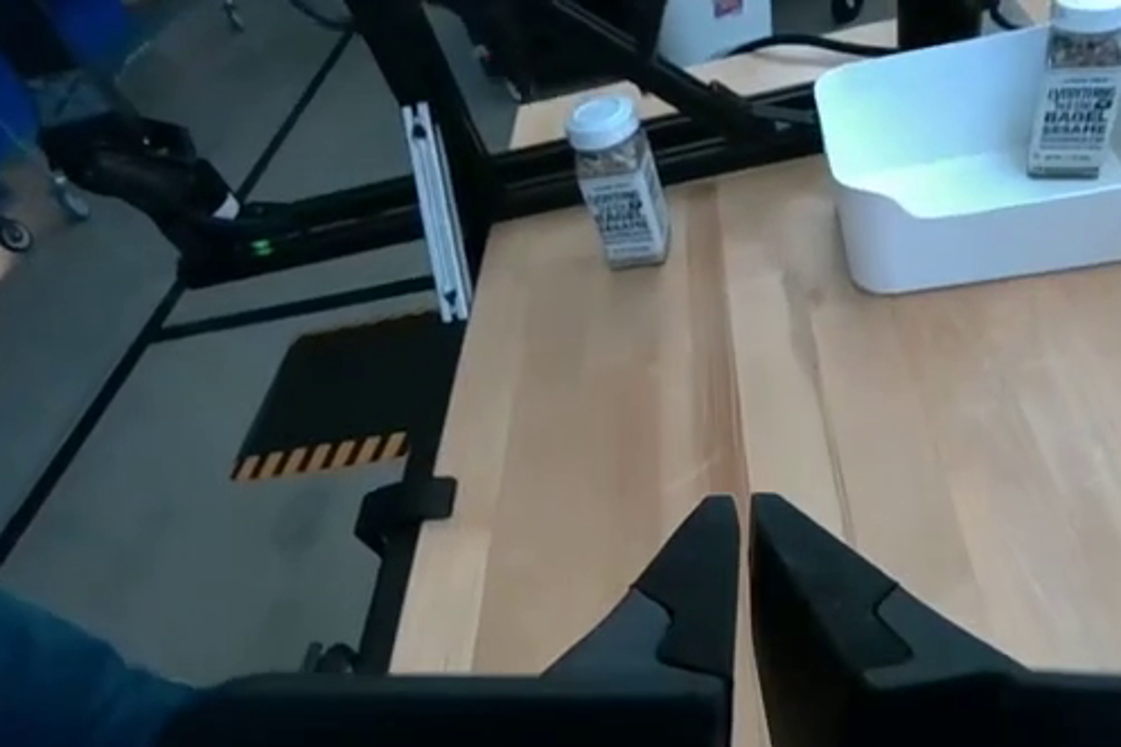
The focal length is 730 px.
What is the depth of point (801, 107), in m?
0.562
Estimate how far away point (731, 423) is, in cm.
40.3
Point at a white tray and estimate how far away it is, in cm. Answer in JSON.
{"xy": [952, 222], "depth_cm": 38.7}
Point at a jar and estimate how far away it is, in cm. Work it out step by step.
Pixel: (616, 177)
Opposite edges: (594, 97), (642, 262)
Size in pixels = √((642 - 594)² + (262 - 97)²) = 172 px
Real size ≈ 10.8 cm
Distance from the camera = focal length × real size / size in pixels = 730 × 10.8 / 172 = 45.8 cm
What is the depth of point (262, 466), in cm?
164.8
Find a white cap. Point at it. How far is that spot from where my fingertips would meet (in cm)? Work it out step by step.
Where the fingertips would meet: at (740, 521), depth ≈ 10.9 cm
White cap: at (603, 122), depth ≈ 43.0 cm
Forward = object depth - fingertip depth = 43.0 - 10.9 = 32.1 cm
Right of the fingertips ≈ -5.0 cm
Down from the fingertips ≈ -18.0 cm
Total distance = √(forward² + right² + down²) = √(32.1² + (-5.0)² + (-18.0)²) = 37.1 cm
